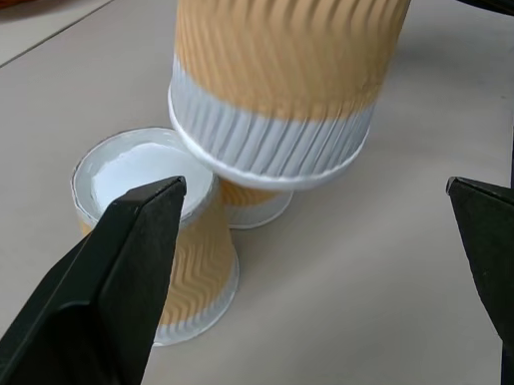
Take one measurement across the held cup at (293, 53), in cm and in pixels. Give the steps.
Physical size ≈ 6.4 cm
Edge pixels: (176, 45), (390, 60)
Apparent size = sqrt((390 - 176)^2 + (60 - 45)^2) = 215 px
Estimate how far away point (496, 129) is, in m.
0.298
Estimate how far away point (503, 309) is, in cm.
7.9
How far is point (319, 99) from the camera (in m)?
0.110
